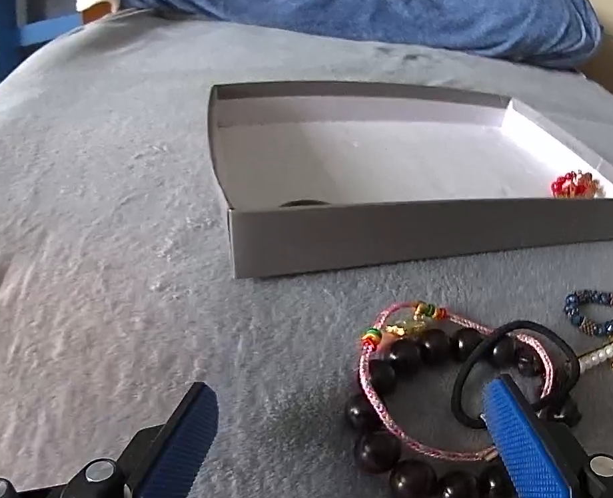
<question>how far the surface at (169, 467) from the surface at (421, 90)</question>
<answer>35.0 centimetres</answer>
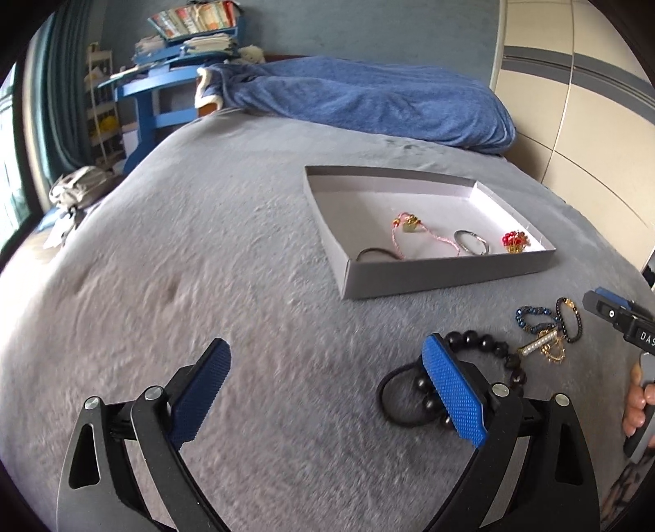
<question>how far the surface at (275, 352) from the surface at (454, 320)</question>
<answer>13.3 centimetres</answer>
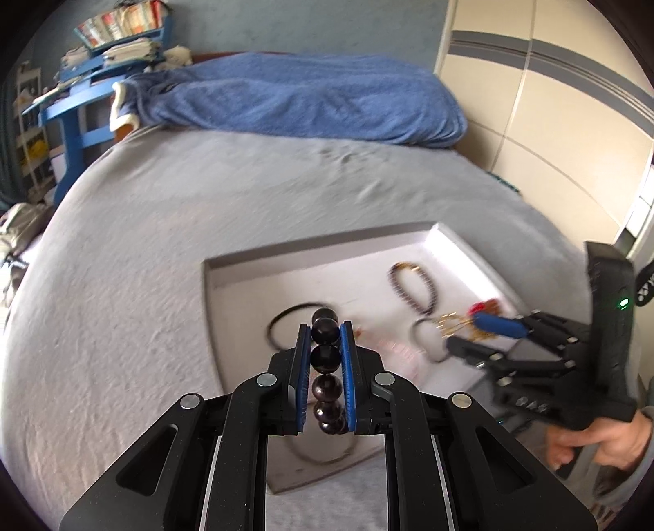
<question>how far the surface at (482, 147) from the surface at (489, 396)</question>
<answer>166.0 centimetres</answer>
